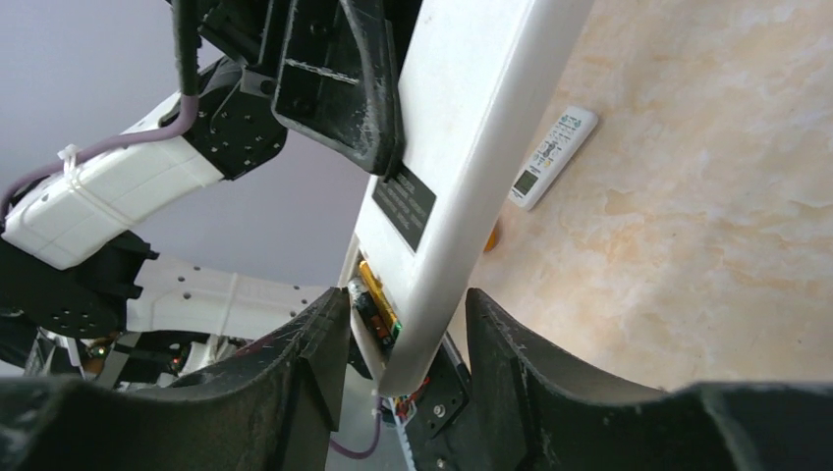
Prompt: How far away is the slim white rectangular remote control seen at 571,130 from the hand's fingertips (cm)?
Response: Distance from the claw tips to the slim white rectangular remote control seen at 571,130 is estimated at 40 centimeters.

